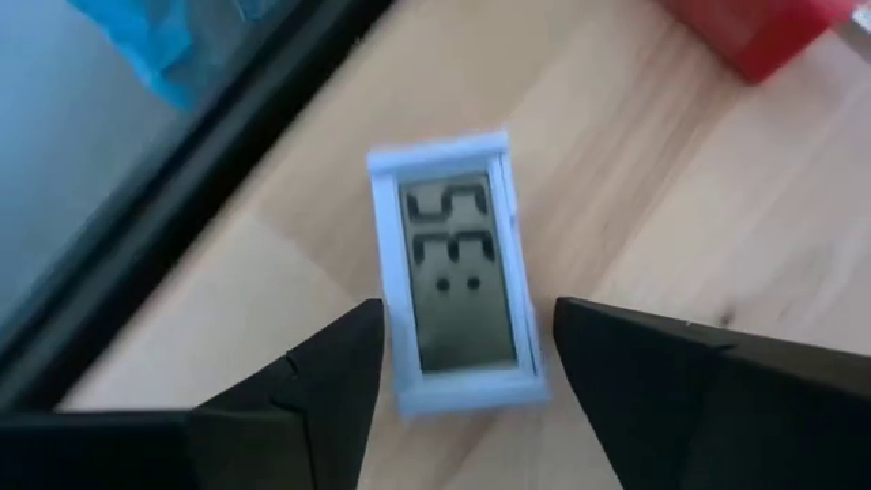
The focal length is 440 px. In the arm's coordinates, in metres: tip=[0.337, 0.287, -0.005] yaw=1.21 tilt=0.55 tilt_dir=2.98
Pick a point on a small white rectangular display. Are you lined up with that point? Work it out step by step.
Small white rectangular display: at (460, 289)
Going straight down, the gripper lands at: (476, 319)
Offset right in the image ≈ -0.003 m
Offset up in the image ≈ 0.006 m
Image right, in the arm's axes = (cos(yaw), sin(yaw)) = (cos(1.21), sin(1.21)) = (0.353, 0.936)
Image up, in the arm's axes = (-sin(yaw), cos(yaw)) = (-0.936, 0.353)
Move = offset right × image right + offset up × image up = -0.003 × (0.353, 0.936) + 0.006 × (-0.936, 0.353) = (-0.007, -0.001) m
New position = tip + move = (0.337, 0.287) + (-0.007, -0.001) = (0.330, 0.286) m
Distance to move = √((-0.007)² + (-0.001)²) = 0.007 m
Lined up (within 0.02 m)? 0.007 < 0.02, so yes
